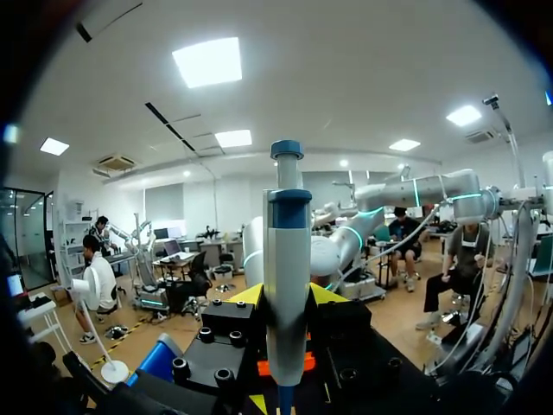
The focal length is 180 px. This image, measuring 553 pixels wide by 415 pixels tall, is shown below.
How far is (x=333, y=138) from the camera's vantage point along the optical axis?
3.351m

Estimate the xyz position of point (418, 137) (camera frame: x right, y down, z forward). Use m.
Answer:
(2.857, -1.696, 2.884)

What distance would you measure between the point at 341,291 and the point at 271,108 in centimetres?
257.5

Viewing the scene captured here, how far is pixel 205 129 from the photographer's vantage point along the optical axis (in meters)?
2.428

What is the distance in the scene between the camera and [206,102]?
175.7cm

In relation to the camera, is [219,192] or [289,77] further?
[219,192]

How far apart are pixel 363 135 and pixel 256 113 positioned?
2.140 m

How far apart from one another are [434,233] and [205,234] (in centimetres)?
484.9

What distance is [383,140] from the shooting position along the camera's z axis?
3.331m

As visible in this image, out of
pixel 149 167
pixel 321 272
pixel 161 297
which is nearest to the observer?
pixel 321 272

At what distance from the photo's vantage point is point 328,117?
2.484 meters

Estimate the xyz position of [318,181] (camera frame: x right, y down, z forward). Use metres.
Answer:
(1.030, -1.082, 5.529)

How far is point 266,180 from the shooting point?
5270 mm

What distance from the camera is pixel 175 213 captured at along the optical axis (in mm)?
4975

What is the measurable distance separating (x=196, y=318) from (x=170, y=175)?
369.3 centimetres

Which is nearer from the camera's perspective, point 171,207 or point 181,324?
point 181,324

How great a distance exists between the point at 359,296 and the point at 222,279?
8.785ft

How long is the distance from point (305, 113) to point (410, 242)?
103.42 inches

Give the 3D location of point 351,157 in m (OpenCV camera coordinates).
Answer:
(1.666, -1.471, 4.248)

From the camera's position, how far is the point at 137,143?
2133 mm

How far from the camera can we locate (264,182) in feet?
17.256

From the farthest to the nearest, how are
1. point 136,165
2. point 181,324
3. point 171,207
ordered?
point 171,207 → point 136,165 → point 181,324

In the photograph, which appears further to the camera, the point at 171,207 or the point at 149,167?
the point at 171,207
